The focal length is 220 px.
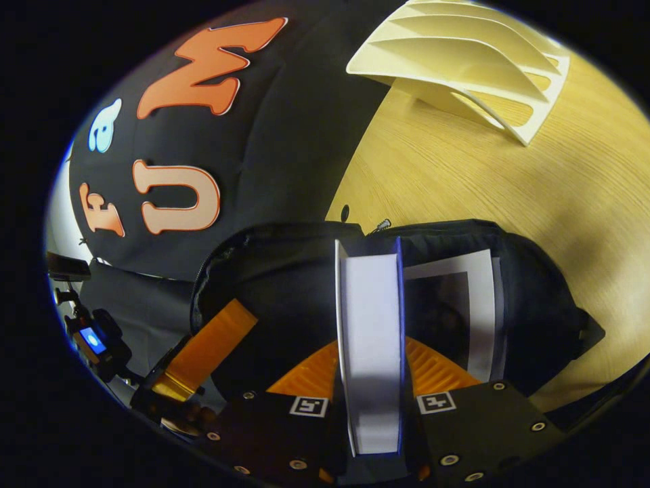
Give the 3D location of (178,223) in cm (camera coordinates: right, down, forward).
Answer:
(-50.1, -8.1, 61.1)

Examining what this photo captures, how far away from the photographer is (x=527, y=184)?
13.5 centimetres

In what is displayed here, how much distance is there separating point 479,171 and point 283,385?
291mm

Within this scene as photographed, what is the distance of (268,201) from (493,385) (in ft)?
2.246

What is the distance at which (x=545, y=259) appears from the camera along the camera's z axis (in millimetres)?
106

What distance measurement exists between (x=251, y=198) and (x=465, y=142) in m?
0.574

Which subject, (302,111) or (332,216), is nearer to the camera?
(302,111)

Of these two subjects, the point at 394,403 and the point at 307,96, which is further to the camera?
the point at 307,96

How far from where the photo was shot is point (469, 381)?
0.066m

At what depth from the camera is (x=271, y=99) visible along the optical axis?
0.391 metres

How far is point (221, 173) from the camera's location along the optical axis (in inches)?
20.69

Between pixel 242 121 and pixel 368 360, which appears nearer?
pixel 368 360

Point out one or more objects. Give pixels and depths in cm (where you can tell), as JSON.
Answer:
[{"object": "pale wooden table", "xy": [538, 224], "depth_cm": 12.5}, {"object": "black fabric schoolbag", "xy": [294, 285]}]

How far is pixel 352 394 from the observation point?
0.318 ft

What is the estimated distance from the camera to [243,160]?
0.514 m

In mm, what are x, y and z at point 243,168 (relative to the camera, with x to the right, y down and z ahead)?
(-229, -229, 532)

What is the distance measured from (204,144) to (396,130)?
458 millimetres

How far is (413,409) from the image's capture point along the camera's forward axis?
54 millimetres
